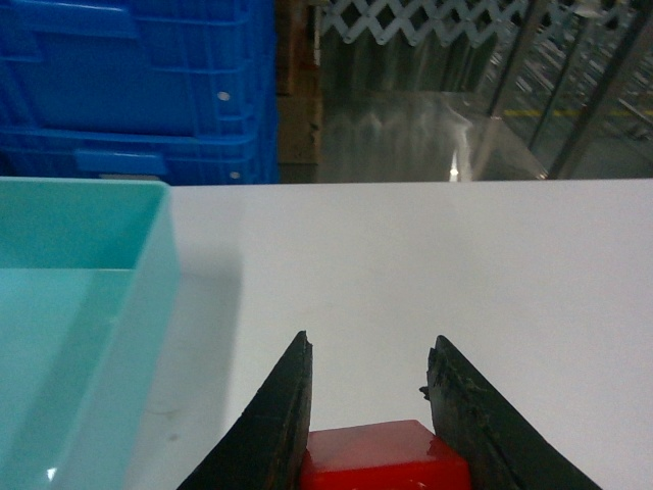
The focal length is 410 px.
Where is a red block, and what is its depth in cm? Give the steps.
Pixel: (386, 457)
Opposite edges: (305, 454), (457, 454)
Size in the image = 457 − 305 = 152 px
Actual size ≈ 3.1 cm
Depth = focal length × actual size / size in the image = 410 × 3.1 / 152 = 8.4 cm
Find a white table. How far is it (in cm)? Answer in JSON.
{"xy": [428, 256], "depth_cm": 45.1}
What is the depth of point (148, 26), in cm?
40.6
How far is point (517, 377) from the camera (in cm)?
35.2
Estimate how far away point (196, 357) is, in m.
0.34
